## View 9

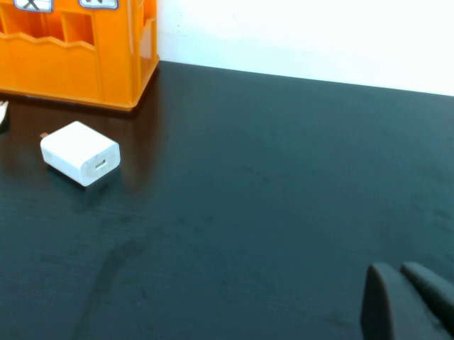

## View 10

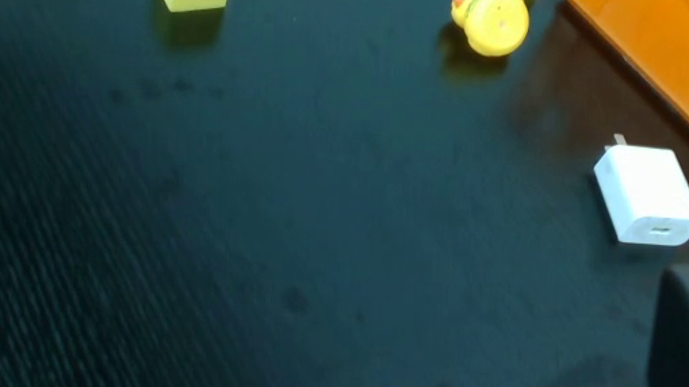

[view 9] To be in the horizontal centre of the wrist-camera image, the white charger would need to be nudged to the right.
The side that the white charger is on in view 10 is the right.
